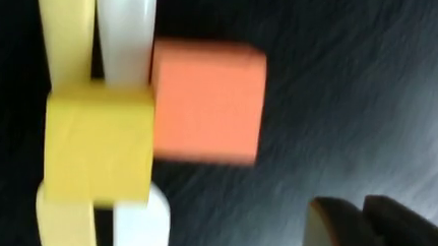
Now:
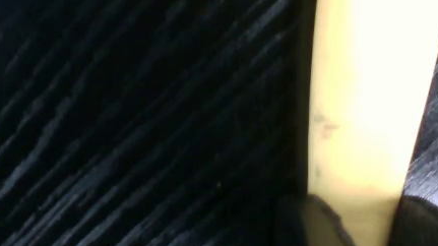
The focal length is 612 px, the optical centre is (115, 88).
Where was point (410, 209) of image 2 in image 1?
on the gripper
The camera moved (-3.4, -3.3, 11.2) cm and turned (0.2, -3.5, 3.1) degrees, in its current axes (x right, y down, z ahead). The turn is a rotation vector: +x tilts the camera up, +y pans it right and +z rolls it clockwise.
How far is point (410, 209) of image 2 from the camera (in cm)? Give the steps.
In image 1: it moves with the camera, so can't triangulate
Estimated depth ≈ 10.7 cm
